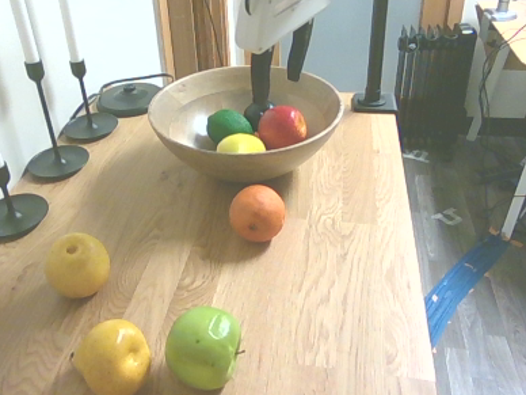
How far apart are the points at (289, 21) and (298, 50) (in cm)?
9.9
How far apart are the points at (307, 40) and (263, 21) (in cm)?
16.2
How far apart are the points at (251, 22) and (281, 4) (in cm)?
5.2
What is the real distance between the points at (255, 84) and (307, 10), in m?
0.118
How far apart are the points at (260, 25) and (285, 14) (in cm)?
5.6
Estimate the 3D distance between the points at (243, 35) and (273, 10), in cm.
4.6
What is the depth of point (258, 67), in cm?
69.4
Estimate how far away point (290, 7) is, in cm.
65.6
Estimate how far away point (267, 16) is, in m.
0.616
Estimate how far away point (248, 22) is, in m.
0.616
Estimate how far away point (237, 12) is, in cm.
62.0
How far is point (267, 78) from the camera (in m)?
0.697
